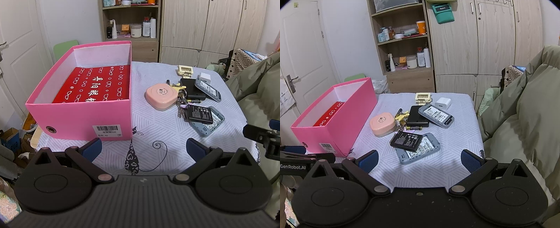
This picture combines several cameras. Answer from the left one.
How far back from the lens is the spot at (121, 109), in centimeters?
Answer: 19.8 cm
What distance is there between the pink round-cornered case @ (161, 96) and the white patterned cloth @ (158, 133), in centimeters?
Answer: 9.4 cm
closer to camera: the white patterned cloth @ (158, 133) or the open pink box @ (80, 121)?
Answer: the open pink box
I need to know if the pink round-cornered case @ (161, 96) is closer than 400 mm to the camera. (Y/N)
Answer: Y
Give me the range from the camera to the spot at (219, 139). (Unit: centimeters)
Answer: 26.6 cm
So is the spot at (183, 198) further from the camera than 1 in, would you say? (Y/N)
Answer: Y
